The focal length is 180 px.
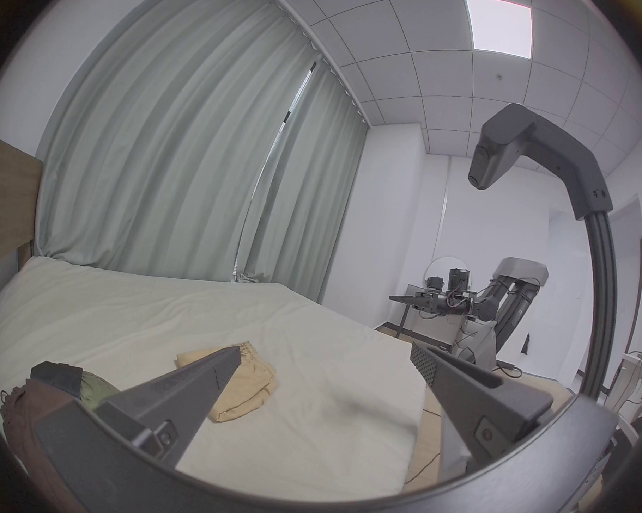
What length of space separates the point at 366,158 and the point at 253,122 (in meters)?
1.80

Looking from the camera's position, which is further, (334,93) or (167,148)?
(334,93)

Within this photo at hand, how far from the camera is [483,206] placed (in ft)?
7.10

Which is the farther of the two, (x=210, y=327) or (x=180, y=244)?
(x=180, y=244)

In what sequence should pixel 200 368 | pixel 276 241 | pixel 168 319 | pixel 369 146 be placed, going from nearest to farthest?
1. pixel 200 368
2. pixel 168 319
3. pixel 276 241
4. pixel 369 146

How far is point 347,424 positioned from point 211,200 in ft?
4.59

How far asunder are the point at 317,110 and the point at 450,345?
3382 millimetres

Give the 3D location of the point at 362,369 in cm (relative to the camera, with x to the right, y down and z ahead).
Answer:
(17.7, 47.8, 69.1)

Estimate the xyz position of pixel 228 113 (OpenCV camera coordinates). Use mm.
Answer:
(-644, -992, 980)

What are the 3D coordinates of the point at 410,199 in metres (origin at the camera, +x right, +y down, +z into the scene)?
(1.179, -0.751, 2.222)

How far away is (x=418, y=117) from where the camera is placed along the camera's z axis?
1.97 metres

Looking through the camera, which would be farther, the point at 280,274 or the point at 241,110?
the point at 280,274

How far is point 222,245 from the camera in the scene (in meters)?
1.30

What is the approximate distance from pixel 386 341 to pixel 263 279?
3.936 ft

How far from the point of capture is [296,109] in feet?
4.69

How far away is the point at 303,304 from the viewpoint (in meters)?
1.42

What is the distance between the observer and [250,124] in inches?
45.72

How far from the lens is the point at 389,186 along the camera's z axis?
2.25m

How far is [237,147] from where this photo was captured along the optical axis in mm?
1149

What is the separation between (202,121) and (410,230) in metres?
2.70

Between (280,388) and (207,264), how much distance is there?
1.11 metres

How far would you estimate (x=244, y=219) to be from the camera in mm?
1383

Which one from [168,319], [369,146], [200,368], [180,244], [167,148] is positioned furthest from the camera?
[369,146]
